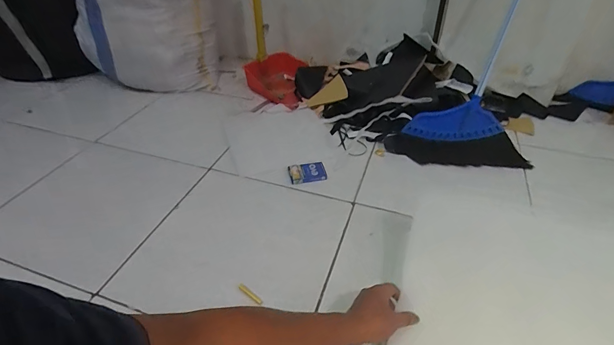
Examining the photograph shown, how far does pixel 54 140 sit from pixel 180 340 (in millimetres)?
995

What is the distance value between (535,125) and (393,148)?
47.3 centimetres

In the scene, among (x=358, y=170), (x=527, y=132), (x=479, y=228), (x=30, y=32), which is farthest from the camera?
(x=30, y=32)

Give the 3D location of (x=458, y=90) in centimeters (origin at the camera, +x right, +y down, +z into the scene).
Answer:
(48.5, -26.3, 110.8)

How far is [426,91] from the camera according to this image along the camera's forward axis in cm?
111.8

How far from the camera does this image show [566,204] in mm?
763

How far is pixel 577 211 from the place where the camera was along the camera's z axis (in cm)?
73.3

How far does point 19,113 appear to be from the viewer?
1.103 meters

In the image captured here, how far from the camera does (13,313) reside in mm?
184

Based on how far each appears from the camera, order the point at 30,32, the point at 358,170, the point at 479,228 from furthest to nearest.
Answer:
the point at 30,32 → the point at 358,170 → the point at 479,228

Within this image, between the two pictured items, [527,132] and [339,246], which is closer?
[339,246]

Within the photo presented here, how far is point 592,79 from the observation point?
1.135 meters

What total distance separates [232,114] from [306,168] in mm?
367

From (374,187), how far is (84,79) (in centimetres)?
111.8

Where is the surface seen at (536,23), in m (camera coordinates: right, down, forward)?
(0.663, -0.430, 0.998)

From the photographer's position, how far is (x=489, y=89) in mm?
1148

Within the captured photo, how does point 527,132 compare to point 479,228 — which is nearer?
point 479,228

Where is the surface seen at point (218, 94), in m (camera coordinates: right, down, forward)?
(-0.327, -0.289, 1.272)

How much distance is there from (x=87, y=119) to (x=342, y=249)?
1.037m

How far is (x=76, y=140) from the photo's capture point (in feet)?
3.341

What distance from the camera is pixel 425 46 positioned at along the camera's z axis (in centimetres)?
117.8

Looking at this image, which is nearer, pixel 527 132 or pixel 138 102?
pixel 527 132

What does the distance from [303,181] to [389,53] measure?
670 millimetres
